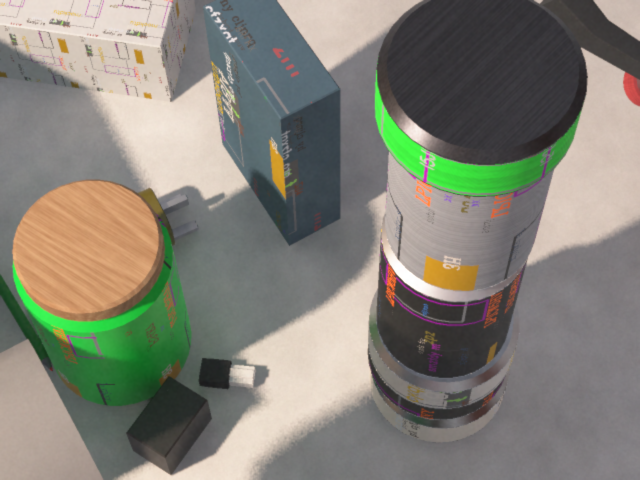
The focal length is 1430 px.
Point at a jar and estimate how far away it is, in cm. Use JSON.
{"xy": [103, 291], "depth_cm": 77.1}
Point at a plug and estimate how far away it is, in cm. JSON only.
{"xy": [225, 374], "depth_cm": 88.7}
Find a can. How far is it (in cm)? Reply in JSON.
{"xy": [479, 94], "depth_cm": 56.6}
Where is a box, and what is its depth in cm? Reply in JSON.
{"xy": [276, 113], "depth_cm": 80.1}
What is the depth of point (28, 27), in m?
0.940
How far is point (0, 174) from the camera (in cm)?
96.7
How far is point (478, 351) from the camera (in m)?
0.754
